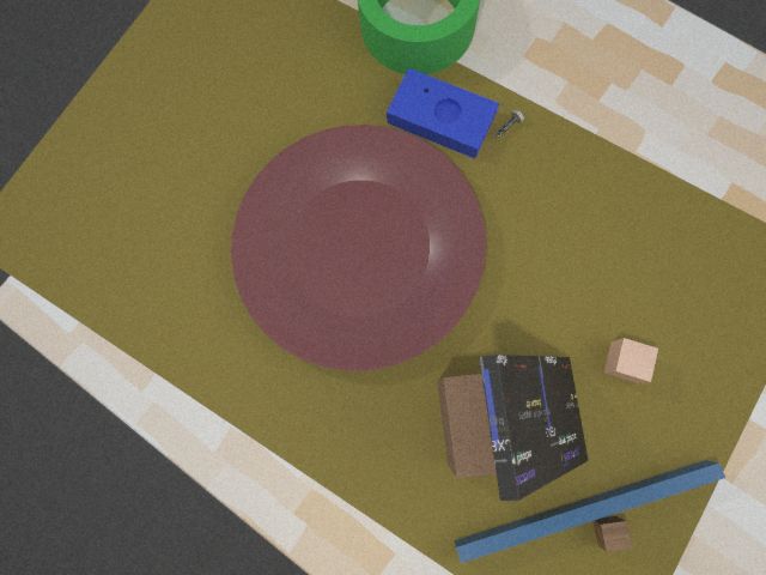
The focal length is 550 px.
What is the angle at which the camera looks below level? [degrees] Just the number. 78
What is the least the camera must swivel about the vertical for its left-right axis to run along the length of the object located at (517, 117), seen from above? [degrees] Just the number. 43
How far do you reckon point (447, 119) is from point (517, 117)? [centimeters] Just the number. 6
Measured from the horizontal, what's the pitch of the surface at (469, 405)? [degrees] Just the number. 0
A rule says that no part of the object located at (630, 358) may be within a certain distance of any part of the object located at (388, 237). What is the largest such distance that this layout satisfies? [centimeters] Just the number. 12
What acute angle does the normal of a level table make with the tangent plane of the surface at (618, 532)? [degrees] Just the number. 90
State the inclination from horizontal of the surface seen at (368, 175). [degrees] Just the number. 19
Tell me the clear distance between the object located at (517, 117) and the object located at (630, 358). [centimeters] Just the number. 20
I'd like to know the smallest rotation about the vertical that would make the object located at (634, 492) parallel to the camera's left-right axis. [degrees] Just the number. 17
